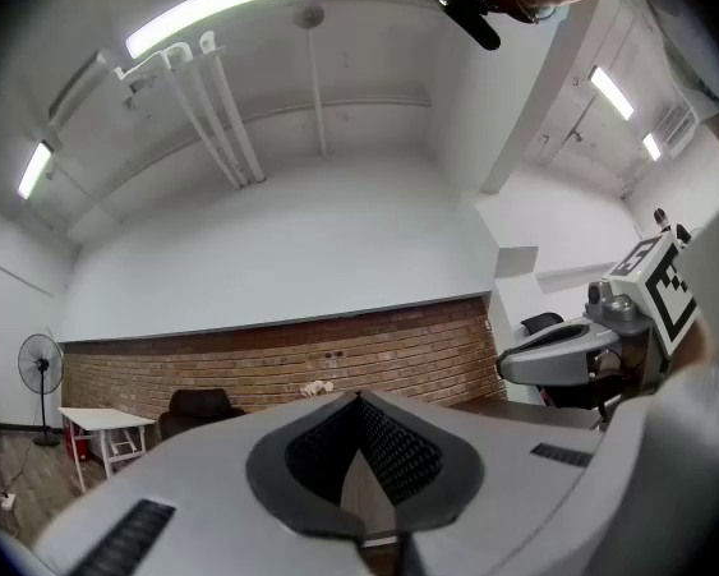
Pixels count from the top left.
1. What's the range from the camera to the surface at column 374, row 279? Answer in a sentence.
The surface at column 374, row 279 has a depth from the camera of 1.202 meters.
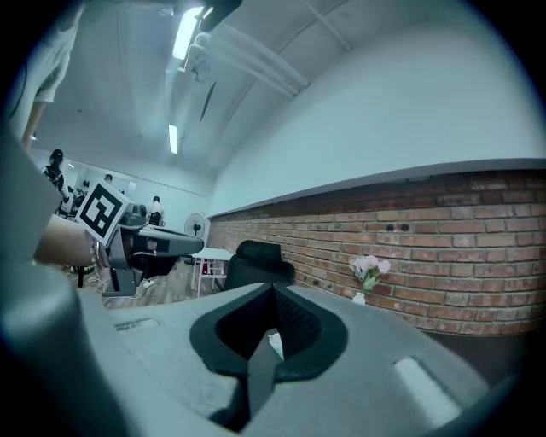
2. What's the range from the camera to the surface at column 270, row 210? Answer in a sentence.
The surface at column 270, row 210 has a depth from the camera of 1.358 meters.
